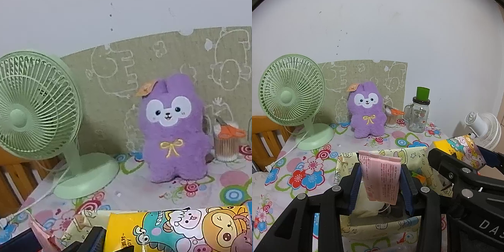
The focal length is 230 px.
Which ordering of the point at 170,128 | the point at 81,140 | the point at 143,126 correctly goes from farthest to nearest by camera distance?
the point at 81,140 → the point at 143,126 → the point at 170,128

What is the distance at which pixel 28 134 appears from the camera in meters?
0.397

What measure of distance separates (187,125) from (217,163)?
11.4 cm

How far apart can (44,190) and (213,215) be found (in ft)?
1.724

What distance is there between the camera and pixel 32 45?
1.899 feet

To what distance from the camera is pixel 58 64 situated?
1.204ft

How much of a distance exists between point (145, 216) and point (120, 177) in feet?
1.361

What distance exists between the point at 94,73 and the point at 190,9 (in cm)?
26.5

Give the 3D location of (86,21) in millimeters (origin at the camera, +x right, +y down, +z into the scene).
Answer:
(-104, -250, 517)

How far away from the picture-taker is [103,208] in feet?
1.399

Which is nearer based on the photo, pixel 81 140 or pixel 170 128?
pixel 170 128

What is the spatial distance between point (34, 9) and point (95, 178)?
0.466m

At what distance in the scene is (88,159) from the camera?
58.2 cm

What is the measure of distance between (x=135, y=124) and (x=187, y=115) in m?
0.171

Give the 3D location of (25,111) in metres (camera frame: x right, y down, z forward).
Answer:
(-0.172, -0.031, 0.374)

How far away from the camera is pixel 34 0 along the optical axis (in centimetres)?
52.8

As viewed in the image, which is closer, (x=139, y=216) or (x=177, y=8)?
(x=139, y=216)

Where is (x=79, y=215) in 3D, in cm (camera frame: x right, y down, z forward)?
(-6.0, 10.6, 27.0)

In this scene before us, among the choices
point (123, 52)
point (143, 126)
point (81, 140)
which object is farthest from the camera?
point (81, 140)

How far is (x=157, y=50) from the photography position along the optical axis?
49.6 centimetres

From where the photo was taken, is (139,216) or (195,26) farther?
(195,26)

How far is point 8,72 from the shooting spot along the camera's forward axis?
367 millimetres

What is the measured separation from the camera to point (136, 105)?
0.561 m
